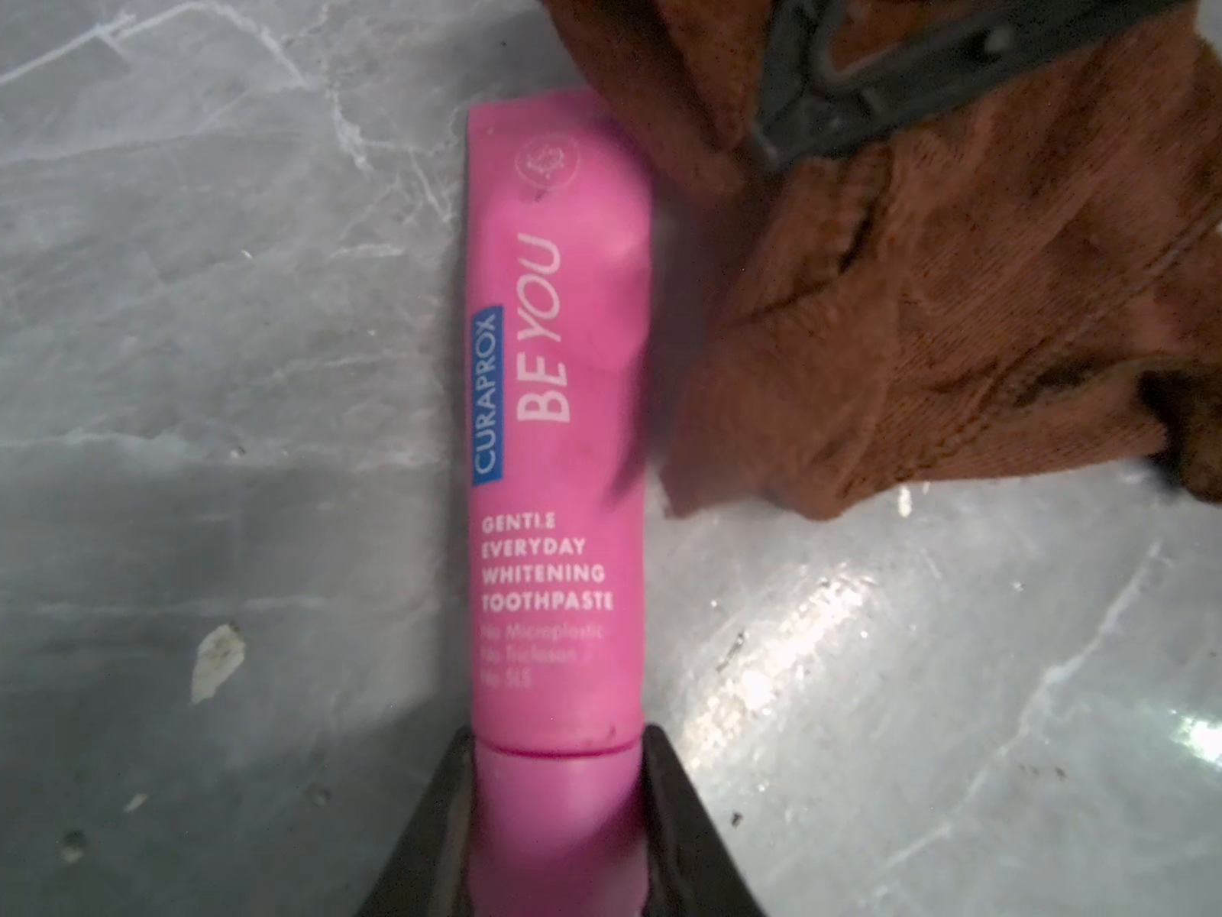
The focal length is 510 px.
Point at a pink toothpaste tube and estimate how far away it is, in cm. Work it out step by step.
Location: (559, 173)
Endpoints: (469, 503), (643, 504)
Apparent span = sqrt((643 - 469)^2 + (504 - 503)^2) = 174 px
Physical span: about 3.1 cm
Depth = focal length * physical span / apparent span = 510 * 3.1 / 174 = 9.1 cm
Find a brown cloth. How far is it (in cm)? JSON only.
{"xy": [992, 303], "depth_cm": 11.4}
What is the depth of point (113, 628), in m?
0.10
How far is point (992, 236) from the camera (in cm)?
11.0
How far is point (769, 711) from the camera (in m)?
0.10
